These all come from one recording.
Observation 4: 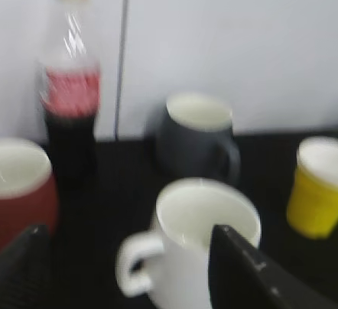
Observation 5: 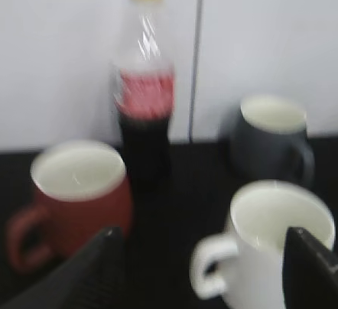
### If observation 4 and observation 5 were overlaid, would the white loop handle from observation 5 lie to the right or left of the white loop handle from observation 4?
Right.

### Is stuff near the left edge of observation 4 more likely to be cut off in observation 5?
No.

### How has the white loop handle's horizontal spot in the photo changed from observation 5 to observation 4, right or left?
Left.

